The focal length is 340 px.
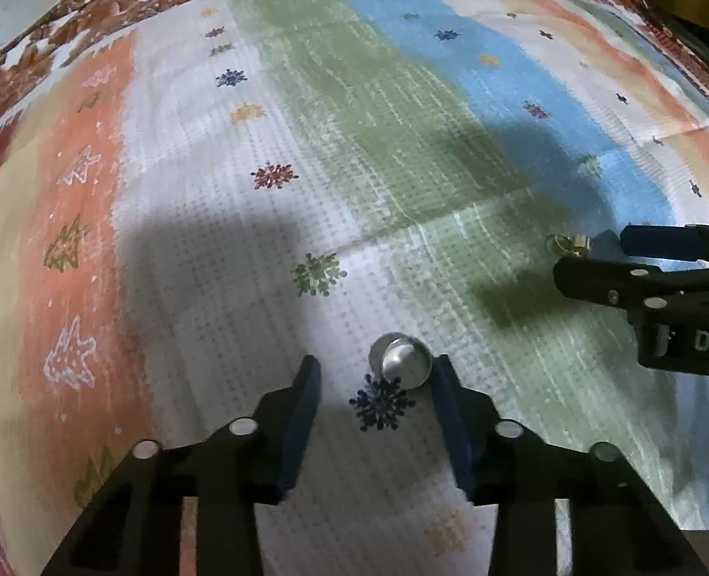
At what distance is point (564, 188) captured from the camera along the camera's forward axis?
0.165 meters

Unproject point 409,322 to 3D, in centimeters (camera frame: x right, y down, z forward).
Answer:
(2.2, 1.4, 13.2)

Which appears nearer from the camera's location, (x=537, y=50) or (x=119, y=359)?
(x=119, y=359)

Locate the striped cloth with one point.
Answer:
(195,273)

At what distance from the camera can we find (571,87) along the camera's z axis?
0.211 meters

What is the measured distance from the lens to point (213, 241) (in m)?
0.144

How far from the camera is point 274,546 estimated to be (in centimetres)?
9.6

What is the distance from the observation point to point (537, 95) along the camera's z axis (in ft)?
0.658

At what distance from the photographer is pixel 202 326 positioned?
0.129 meters

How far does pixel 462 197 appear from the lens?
0.158 m

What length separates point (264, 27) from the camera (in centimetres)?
23.1

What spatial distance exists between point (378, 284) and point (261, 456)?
0.085 meters

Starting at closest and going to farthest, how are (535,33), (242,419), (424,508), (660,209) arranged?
(242,419)
(424,508)
(660,209)
(535,33)

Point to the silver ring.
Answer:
(401, 362)

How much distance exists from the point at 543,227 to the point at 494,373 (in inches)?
3.28

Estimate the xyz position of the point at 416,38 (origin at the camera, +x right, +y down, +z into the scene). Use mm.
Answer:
(49, -212, 225)

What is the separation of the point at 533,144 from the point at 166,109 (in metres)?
0.248

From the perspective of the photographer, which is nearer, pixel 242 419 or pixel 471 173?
pixel 242 419

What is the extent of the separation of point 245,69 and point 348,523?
0.909 feet
